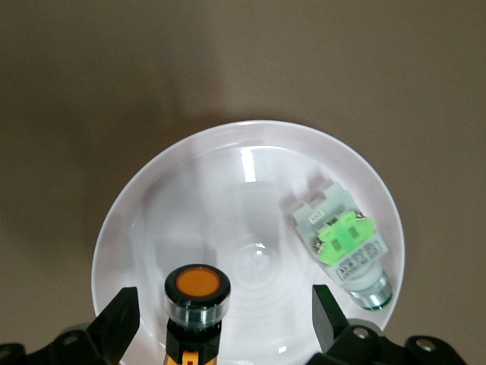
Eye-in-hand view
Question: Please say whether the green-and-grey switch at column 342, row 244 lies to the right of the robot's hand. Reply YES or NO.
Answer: YES.

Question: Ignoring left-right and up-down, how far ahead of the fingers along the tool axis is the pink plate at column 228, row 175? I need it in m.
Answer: ~0.015m.

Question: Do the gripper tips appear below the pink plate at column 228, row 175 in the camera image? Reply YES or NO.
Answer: YES.

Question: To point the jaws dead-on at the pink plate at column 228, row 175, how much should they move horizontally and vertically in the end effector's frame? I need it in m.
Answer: 0.001m right and 0.063m up.

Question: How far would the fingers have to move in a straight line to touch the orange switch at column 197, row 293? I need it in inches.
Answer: ~0.8in.

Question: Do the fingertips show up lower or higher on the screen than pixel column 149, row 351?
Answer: Higher.

